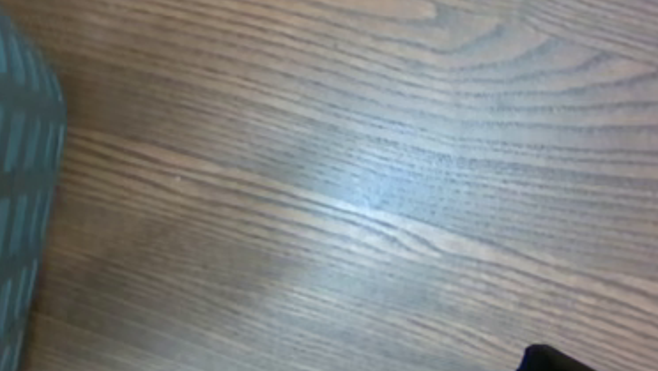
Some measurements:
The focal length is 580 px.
Q: Along the viewing direction, how far away is the surface at x=324, y=20 (metres)?
A: ~0.331 m.
Q: depth from camera for the surface at x=443, y=308
[metres]
A: ~0.345 m.
Q: How far does the camera sit from the surface at x=496, y=66 (metres)?
A: ~0.345 m.
Q: Compute the depth of the surface at x=596, y=283 in camera coordinates. [metres]
A: ~0.356 m.
Q: Checking: how far is the surface at x=298, y=32 from my camera right now (metres)?
A: ~0.329 m.
